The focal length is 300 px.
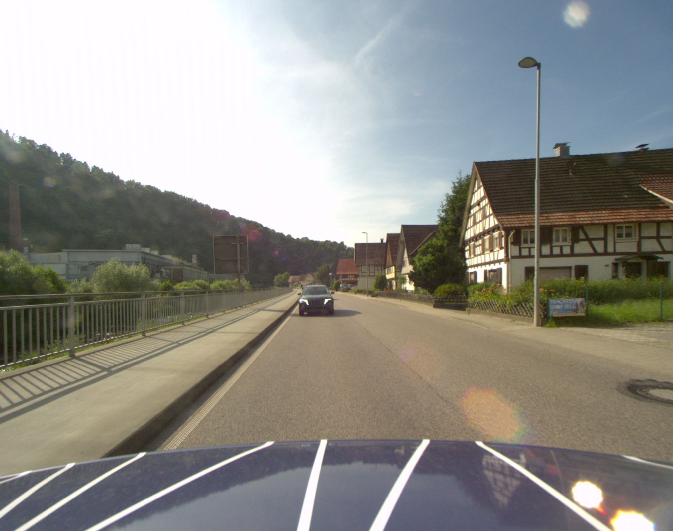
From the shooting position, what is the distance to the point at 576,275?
18.2 m

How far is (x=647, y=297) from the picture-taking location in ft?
42.1

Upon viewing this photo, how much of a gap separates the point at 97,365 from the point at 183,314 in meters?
4.89

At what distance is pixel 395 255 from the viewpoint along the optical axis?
167 ft

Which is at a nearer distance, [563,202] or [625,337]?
[625,337]

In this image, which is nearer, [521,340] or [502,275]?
[521,340]

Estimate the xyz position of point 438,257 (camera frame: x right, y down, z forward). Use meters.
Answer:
(7.07, -0.49, 21.50)

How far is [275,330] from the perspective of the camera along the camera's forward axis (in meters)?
11.4

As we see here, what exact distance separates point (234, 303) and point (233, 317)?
314cm

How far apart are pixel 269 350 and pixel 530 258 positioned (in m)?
17.3

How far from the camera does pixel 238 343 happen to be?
7.99m

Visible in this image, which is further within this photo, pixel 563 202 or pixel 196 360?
pixel 563 202

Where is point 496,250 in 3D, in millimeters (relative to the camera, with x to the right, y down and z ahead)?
(10519, -885, 20576)

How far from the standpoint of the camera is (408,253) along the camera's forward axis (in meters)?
39.5

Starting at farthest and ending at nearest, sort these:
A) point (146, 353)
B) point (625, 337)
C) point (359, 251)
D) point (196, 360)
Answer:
point (359, 251), point (625, 337), point (146, 353), point (196, 360)

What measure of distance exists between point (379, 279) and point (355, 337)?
118 feet

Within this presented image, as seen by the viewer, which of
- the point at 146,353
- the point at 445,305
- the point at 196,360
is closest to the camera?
the point at 196,360

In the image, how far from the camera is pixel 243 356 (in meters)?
6.77

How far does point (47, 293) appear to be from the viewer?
34.1m

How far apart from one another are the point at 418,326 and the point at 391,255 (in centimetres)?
3983

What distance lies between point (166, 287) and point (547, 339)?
84594mm

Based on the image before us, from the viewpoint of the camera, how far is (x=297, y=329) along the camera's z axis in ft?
38.2

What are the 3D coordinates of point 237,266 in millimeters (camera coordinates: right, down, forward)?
(-6510, 101, 19510)
